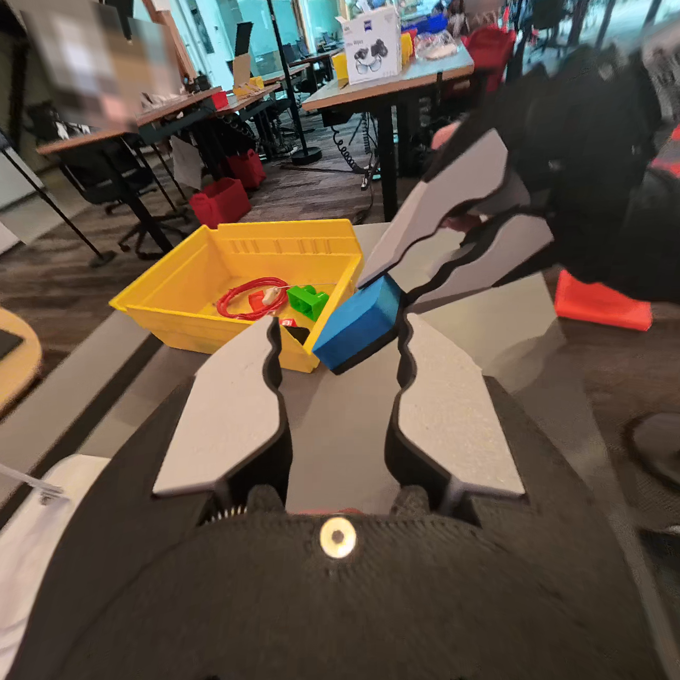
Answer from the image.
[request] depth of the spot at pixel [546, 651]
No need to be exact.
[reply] 4 centimetres
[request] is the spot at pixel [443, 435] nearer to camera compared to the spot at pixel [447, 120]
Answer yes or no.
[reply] yes
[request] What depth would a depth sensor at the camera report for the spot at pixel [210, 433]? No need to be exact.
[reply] 7 centimetres
